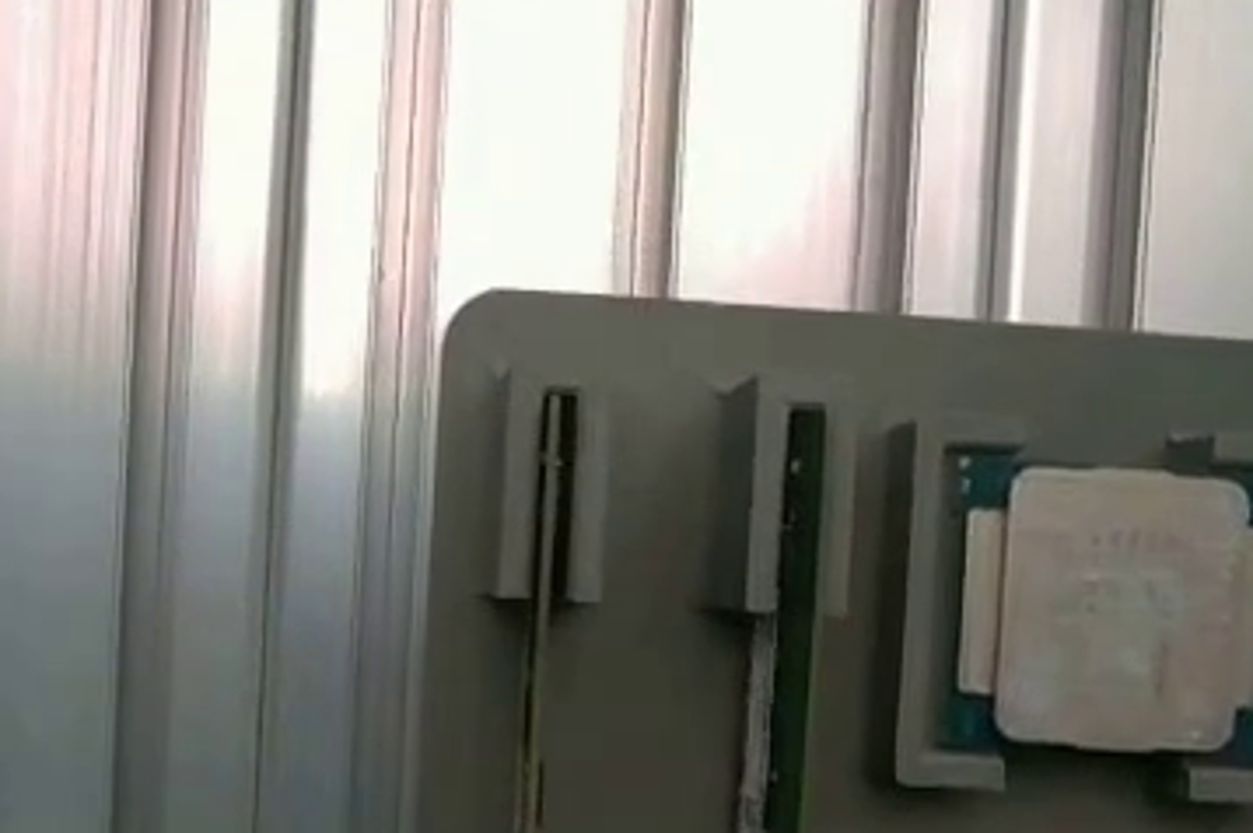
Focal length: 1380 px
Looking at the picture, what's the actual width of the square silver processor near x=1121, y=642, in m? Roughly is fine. 0.04 metres
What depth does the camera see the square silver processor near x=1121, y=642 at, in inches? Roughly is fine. 8 inches
